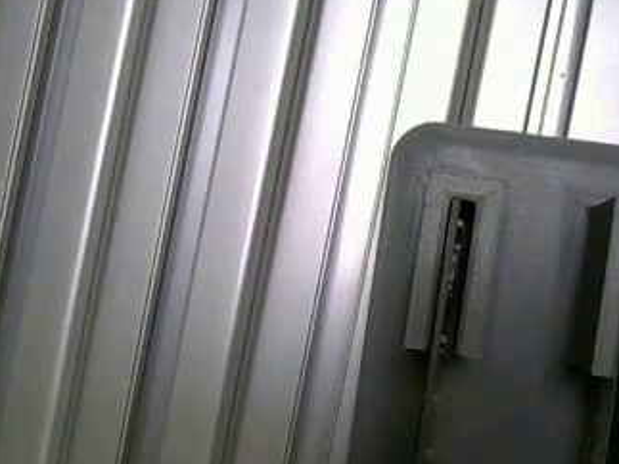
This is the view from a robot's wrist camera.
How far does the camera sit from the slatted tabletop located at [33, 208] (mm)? Its depth is about 193mm.
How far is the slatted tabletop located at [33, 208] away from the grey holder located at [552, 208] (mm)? They're about 125mm apart.
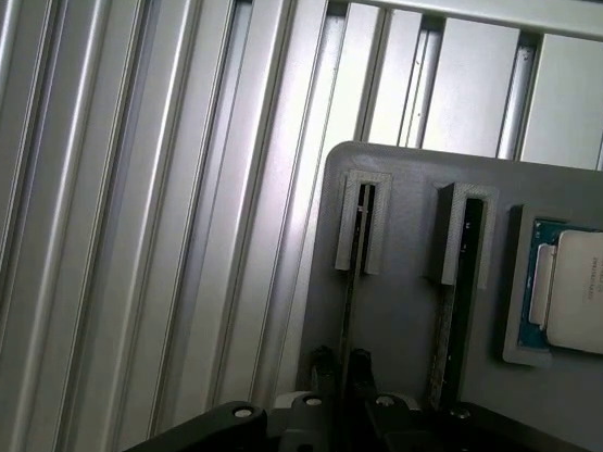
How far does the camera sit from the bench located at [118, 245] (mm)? Its depth is about 183mm.
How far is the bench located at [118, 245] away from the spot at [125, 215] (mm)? They're about 13mm apart.
